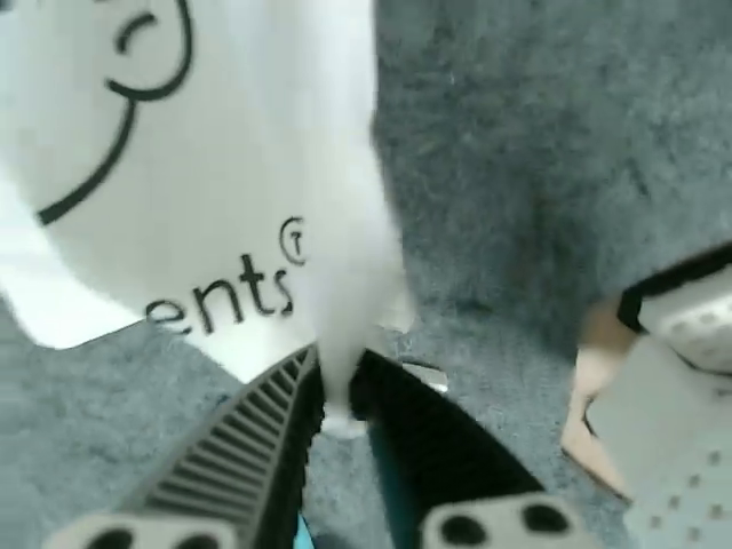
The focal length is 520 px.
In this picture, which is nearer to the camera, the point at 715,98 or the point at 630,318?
the point at 715,98

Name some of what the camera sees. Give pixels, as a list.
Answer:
- white shirt (219,172)

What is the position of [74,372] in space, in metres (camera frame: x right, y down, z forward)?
(-0.128, 0.043, 0.229)

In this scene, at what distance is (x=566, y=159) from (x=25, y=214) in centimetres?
19.8

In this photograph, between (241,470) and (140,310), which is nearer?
(241,470)

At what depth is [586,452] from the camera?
225mm

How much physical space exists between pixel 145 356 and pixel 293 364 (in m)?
0.130

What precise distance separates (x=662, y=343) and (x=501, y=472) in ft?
0.439

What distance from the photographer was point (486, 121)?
7.09 inches

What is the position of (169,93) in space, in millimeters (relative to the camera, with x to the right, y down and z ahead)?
(-64, -60, 171)

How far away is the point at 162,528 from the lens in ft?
0.235

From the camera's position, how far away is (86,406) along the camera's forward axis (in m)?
0.237

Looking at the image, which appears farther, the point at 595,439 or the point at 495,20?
the point at 595,439

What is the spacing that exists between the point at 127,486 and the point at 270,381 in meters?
0.191

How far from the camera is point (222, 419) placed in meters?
0.100

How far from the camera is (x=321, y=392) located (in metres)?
0.125

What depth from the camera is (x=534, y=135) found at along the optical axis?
181mm

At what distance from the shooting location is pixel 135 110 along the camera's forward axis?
171 mm
